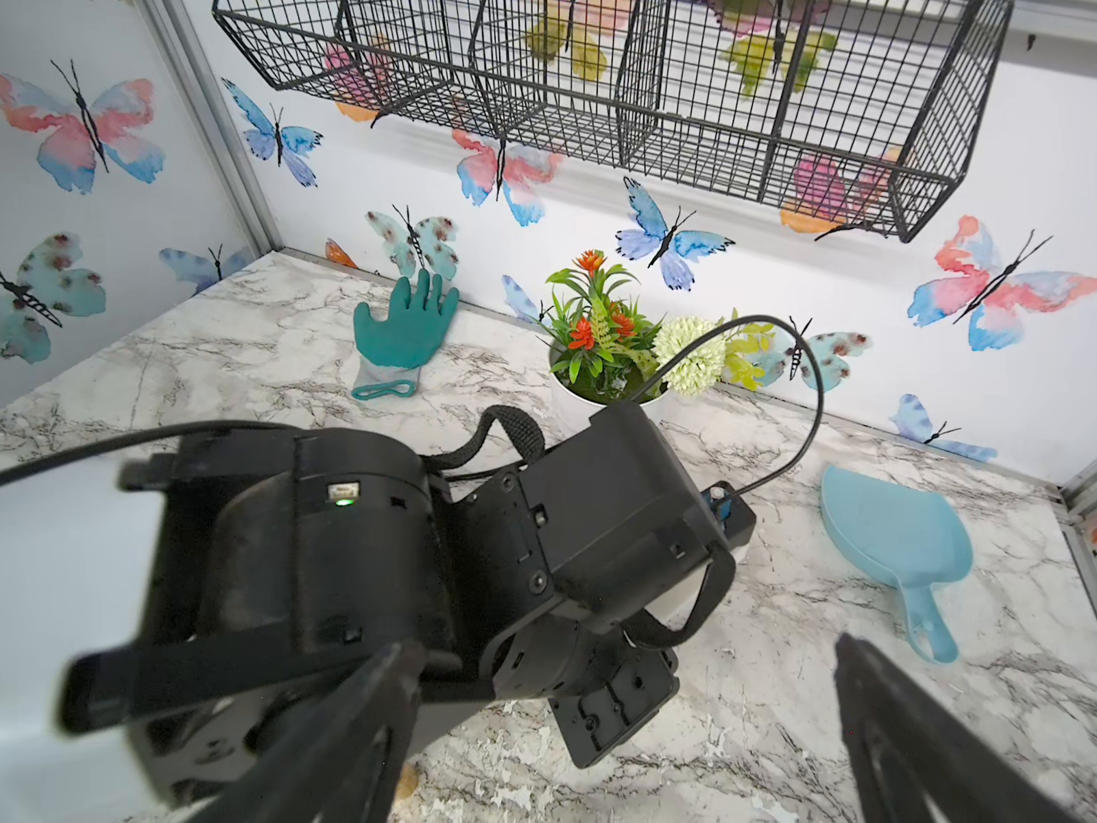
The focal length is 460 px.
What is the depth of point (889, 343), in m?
0.534
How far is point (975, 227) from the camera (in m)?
0.439
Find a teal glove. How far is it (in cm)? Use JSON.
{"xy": [398, 341], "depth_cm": 58.0}
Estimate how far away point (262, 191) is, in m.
0.689
